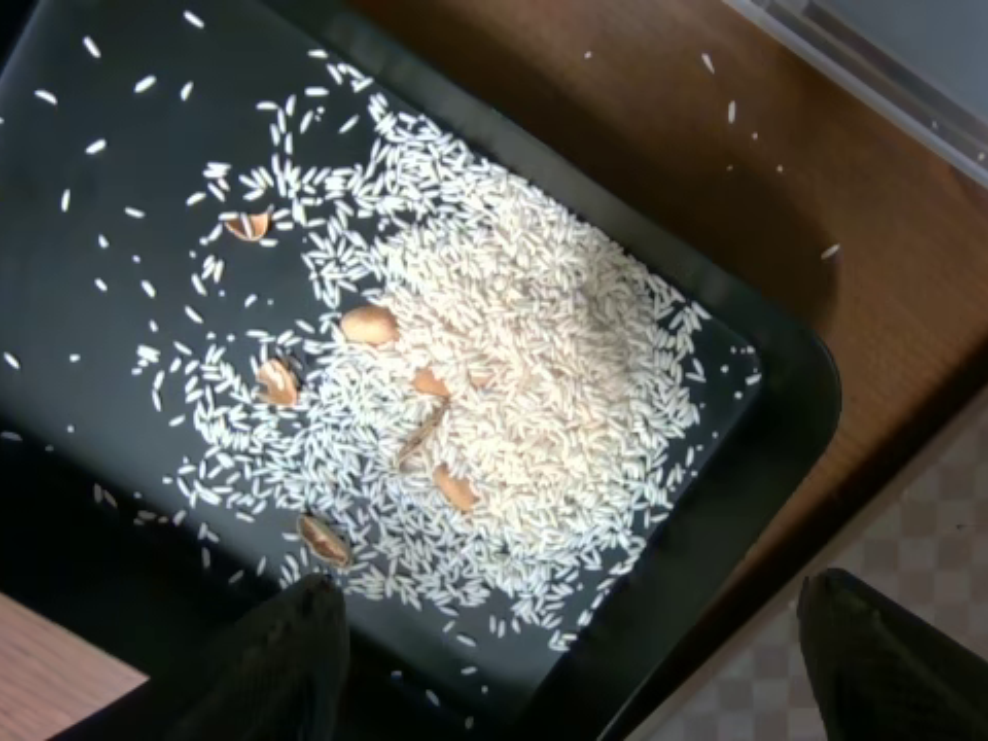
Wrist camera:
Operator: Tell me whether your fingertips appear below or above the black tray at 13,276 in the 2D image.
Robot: Below
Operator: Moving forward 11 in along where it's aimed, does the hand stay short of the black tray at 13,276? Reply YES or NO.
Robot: NO
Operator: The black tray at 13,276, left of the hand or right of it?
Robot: Left
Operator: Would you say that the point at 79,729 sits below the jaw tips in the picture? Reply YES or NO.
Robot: YES
